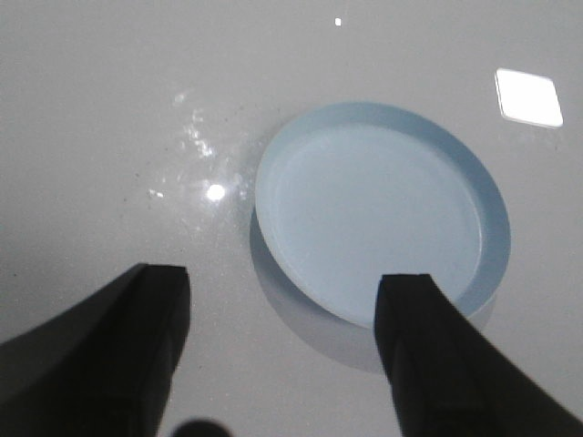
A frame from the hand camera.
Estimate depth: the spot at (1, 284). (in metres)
0.263 meters
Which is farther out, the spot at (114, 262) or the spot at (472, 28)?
the spot at (472, 28)
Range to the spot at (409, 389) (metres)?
0.082 meters
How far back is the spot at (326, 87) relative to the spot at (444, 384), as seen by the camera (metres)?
0.313 meters
